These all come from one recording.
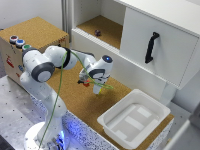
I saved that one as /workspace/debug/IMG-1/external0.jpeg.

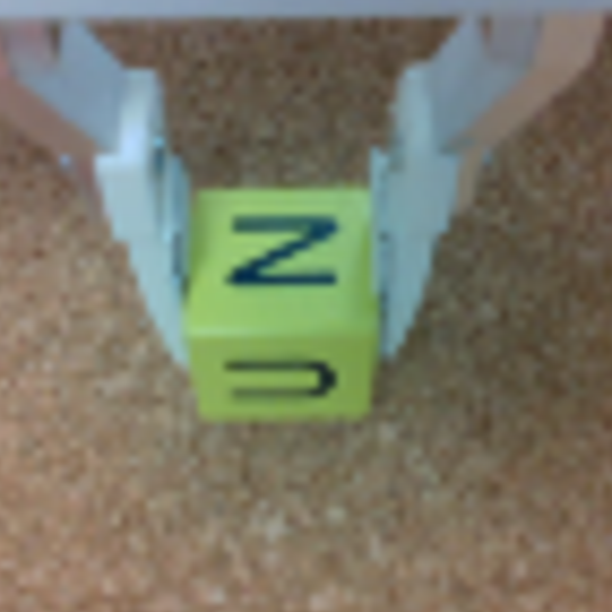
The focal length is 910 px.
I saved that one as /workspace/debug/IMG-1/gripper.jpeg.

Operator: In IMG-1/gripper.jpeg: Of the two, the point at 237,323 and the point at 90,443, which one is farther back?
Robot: point at 90,443
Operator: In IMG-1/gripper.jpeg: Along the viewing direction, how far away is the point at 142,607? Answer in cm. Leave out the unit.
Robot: 18.8
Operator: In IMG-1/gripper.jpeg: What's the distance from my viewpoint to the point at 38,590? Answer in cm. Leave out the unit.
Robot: 19.1
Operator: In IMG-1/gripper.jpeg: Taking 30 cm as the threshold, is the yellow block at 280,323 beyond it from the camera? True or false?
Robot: false
